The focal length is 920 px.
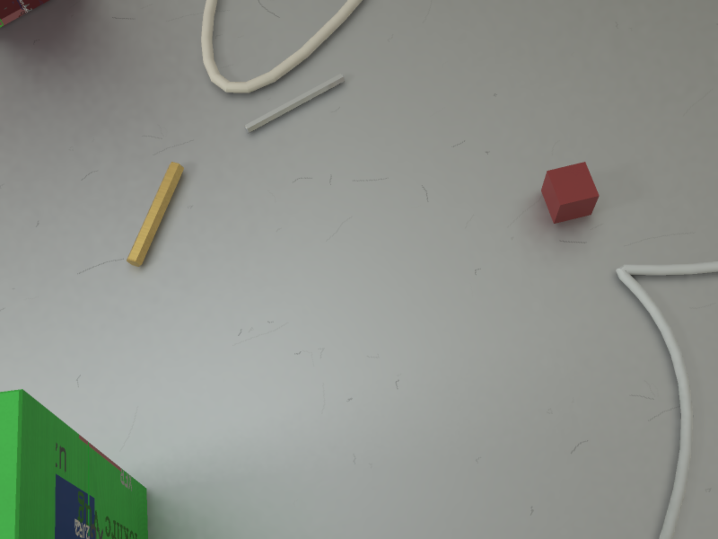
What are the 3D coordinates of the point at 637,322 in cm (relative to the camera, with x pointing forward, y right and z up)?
(44.0, 13.3, -2.5)

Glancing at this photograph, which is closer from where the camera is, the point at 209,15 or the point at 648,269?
the point at 648,269

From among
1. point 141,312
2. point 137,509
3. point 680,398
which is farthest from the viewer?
point 141,312

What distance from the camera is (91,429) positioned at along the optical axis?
42.7cm

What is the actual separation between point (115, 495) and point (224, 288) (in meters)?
0.126

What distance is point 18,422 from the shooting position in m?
0.270

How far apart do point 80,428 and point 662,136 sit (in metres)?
0.327

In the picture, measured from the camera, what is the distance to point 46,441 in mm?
290

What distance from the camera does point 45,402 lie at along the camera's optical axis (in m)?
0.433

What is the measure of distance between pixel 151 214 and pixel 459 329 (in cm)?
16.5

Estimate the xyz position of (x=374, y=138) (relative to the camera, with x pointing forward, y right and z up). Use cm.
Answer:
(48.7, 0.8, 6.9)

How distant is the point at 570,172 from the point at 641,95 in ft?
0.254

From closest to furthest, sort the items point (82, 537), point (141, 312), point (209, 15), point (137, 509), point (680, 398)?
point (82, 537) < point (137, 509) < point (680, 398) < point (141, 312) < point (209, 15)

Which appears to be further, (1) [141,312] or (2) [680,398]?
(1) [141,312]

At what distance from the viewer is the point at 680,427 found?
0.416 m

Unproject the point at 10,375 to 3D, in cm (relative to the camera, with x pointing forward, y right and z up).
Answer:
(43.9, -16.7, -5.0)

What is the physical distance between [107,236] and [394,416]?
0.568 ft

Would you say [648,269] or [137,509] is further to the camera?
[648,269]

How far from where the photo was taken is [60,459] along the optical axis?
11.86 inches

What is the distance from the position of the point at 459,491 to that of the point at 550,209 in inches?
5.85

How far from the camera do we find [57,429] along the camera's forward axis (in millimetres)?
302

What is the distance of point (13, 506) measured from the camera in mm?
260

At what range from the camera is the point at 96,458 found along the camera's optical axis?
13.47 inches
